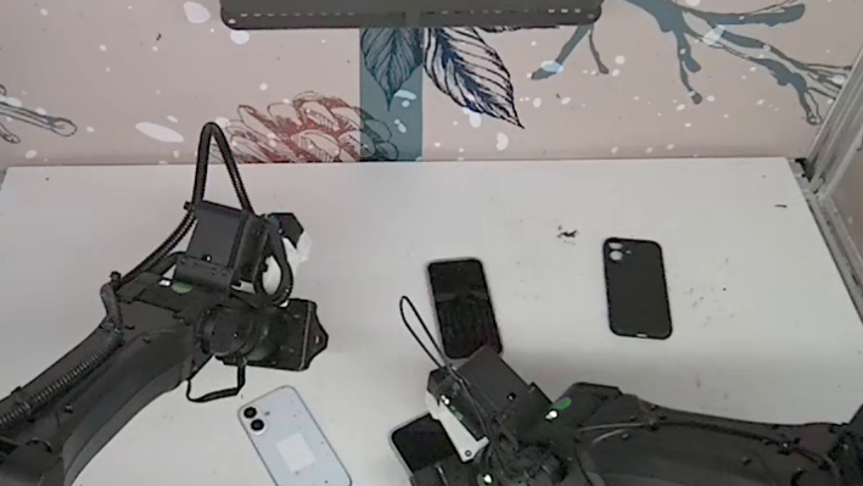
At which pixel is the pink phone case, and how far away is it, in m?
(468, 324), 1.078 m
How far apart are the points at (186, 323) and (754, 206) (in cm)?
87.2
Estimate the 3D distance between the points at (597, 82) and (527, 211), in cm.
19.3
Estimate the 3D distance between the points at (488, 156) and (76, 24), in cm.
57.8
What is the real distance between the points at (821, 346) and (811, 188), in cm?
29.2
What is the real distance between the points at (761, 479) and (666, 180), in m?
0.782
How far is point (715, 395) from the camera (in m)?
0.999
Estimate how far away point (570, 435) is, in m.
0.655
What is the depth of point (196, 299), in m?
0.676
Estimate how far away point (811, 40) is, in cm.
110.7
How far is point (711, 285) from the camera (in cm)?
110.9
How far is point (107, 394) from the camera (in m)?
0.561
